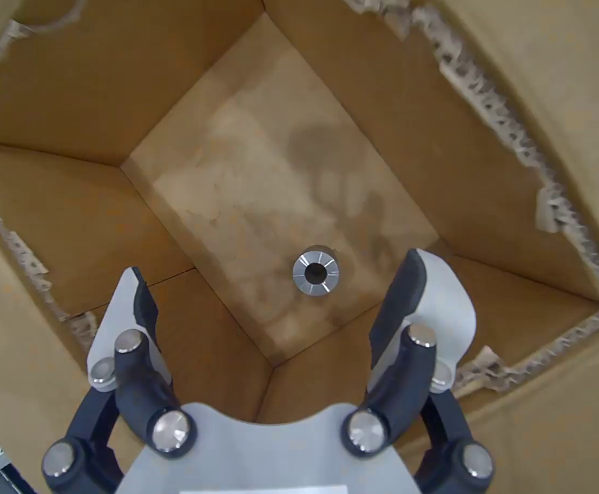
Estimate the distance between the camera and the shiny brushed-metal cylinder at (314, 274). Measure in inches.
8.7 inches
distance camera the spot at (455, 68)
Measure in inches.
3.7 inches
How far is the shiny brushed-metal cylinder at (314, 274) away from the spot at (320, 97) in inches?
6.5 inches
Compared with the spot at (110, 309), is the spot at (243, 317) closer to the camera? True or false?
false
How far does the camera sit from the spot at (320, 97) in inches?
9.6 inches
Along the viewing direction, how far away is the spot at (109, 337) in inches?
3.2 inches
